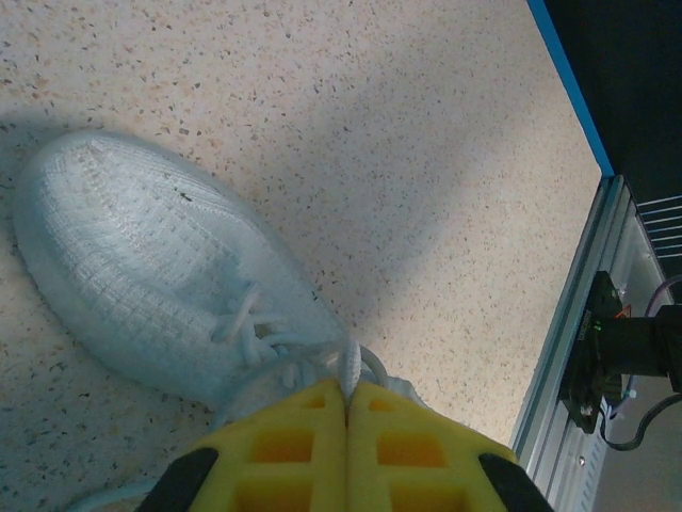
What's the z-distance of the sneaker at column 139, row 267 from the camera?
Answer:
It's about 16.2 cm away.
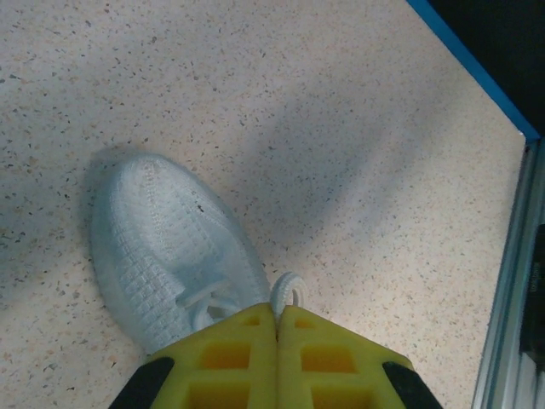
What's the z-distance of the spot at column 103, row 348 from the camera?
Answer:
It's about 18.5 cm away.
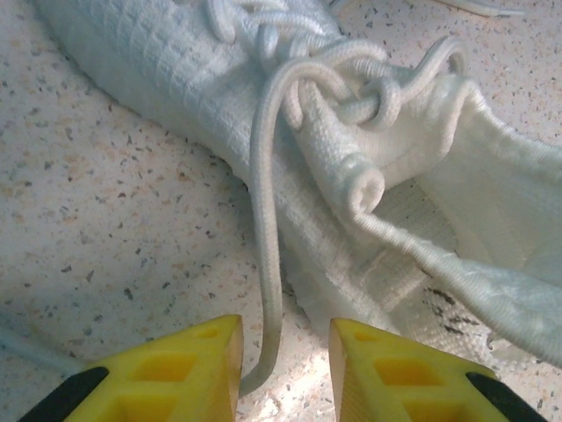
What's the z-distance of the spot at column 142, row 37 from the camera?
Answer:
It's about 10.3 cm away.
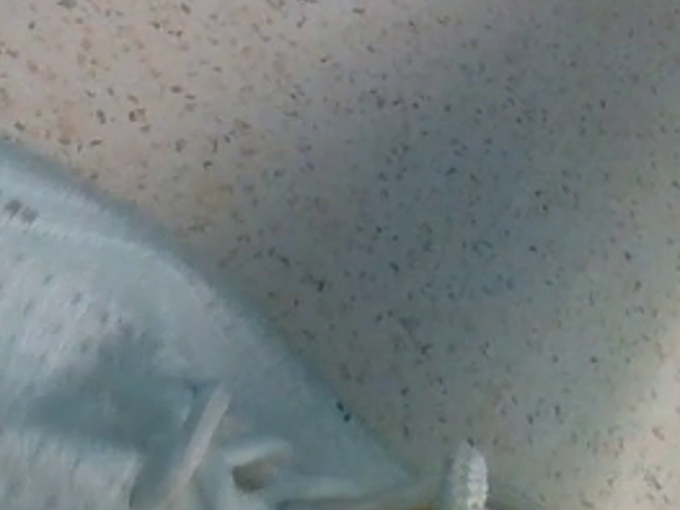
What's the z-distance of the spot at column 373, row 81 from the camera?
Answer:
It's about 29.9 cm away.
